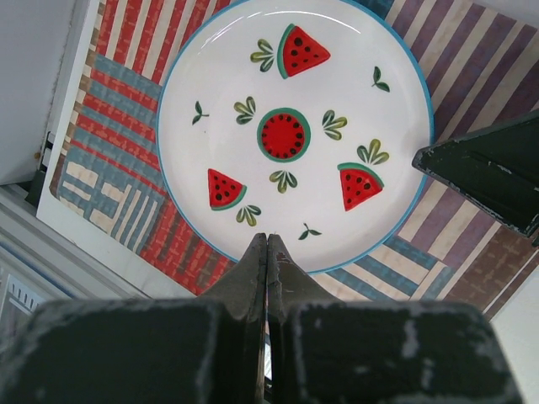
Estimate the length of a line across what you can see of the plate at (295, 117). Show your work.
Real size ≈ 21.2 cm
Edge pixels: (157, 135), (431, 135)
Apparent size = 431 - 157 = 274 px
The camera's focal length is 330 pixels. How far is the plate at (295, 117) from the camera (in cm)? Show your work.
Depth = focal length · real size / apparent size = 330 · 21.2 / 274 = 25.5 cm
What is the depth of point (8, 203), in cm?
37.9
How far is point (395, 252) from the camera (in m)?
0.256
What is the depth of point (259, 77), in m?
0.250
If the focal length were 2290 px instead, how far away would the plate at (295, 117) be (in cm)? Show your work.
Depth = focal length · real size / apparent size = 2290 · 21.2 / 274 = 177.2 cm
